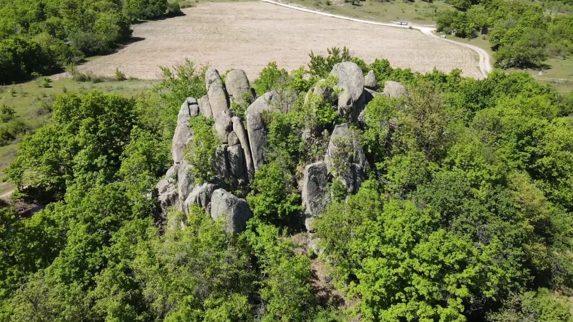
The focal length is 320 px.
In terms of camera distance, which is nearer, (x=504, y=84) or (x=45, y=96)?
(x=504, y=84)

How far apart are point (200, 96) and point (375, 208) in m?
28.2

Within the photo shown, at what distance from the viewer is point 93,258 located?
1109 inches

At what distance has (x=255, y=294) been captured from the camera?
28734 mm

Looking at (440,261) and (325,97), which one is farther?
(325,97)

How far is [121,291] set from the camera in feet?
85.8

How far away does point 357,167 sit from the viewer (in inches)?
1366

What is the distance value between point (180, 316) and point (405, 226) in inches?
756

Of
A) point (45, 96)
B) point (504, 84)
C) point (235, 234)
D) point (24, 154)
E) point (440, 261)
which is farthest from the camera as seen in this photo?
point (45, 96)

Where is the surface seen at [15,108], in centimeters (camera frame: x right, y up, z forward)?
(-6249, 1202, 7400)

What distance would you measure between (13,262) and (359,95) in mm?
38076

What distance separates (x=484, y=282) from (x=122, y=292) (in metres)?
29.8

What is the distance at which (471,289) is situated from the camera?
2848 cm

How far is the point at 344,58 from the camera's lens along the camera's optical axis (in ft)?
171

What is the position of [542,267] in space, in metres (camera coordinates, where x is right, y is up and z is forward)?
(24.78, -10.28, 31.03)

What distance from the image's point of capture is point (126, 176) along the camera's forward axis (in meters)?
36.6

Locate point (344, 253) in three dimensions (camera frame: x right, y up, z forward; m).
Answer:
(5.33, -8.61, 29.77)

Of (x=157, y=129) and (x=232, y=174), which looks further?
(x=157, y=129)

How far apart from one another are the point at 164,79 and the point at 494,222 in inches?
2527

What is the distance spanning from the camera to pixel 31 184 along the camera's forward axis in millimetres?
39875

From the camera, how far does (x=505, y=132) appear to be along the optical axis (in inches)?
1609

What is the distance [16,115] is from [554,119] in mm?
100662

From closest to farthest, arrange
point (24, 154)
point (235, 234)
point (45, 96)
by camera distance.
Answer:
point (235, 234) < point (24, 154) < point (45, 96)
